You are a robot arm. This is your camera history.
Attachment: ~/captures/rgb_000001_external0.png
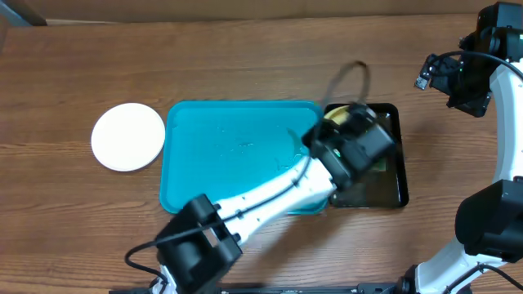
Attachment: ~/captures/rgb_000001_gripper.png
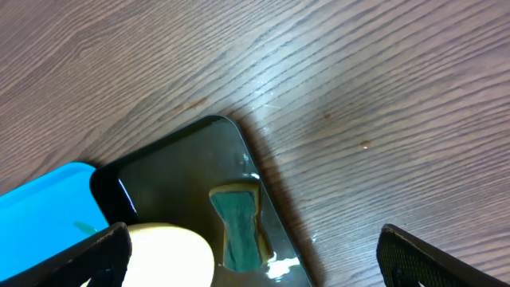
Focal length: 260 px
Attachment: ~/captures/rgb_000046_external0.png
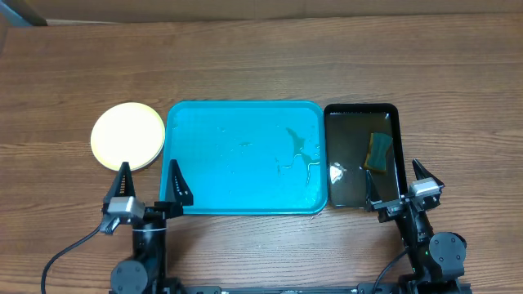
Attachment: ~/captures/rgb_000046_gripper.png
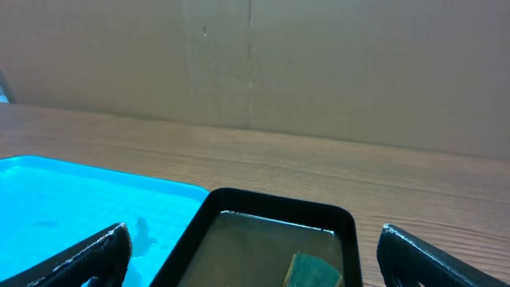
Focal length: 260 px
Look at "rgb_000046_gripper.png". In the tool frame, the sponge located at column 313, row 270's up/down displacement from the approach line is 15 cm down.
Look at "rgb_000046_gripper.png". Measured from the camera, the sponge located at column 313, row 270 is 26 cm away.
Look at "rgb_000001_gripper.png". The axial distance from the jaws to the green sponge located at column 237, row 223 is 14 cm.
